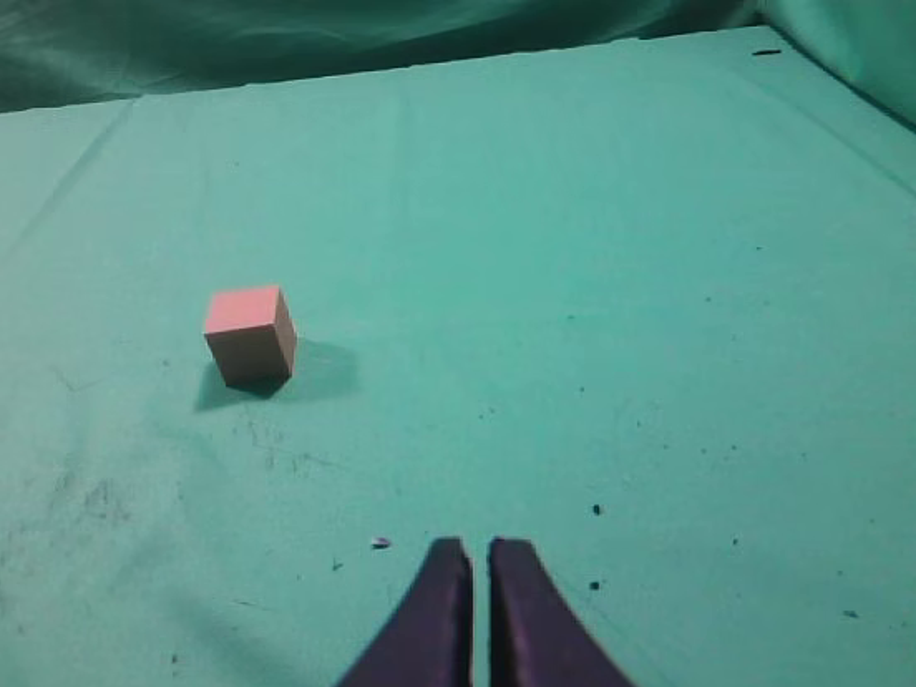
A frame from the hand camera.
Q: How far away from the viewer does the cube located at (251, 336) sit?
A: It's roughly 34.9 centimetres from the lens.
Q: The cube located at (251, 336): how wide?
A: roughly 3.9 centimetres
